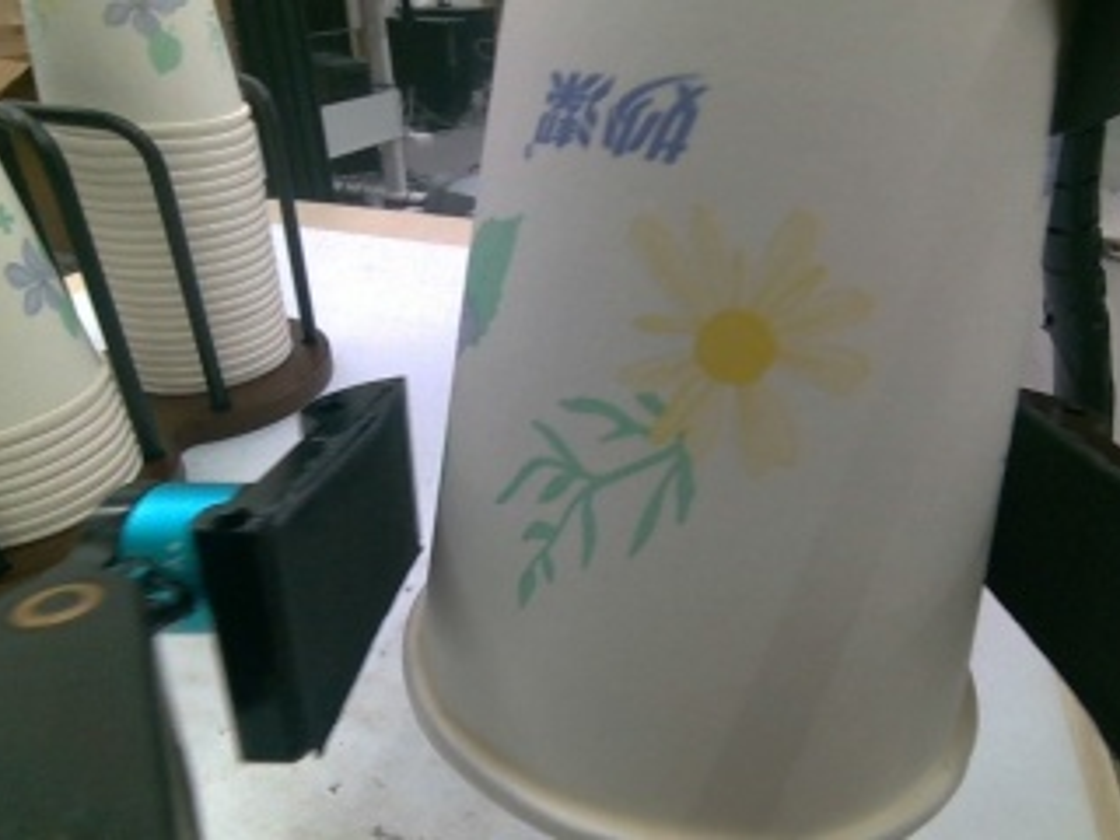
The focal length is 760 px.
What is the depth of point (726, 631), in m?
0.07
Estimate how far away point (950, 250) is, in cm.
6.8
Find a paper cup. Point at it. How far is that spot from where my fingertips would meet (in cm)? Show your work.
Where the fingertips would meet: pixel (684, 470), depth ~ 11.4 cm
Paper cup: pixel (757, 278), depth ~ 6.6 cm
Forward = object depth - fingertip depth = 6.6 - 11.4 = -4.8 cm
Right of the fingertips ~ 0.2 cm
Down from the fingertips ~ -2.0 cm
Total distance = sqrt(forward**2 + right**2 + down**2) = sqrt((-4.8)**2 + 0.2**2 + (-2.0)**2) = 5.2 cm
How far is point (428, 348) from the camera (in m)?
0.40
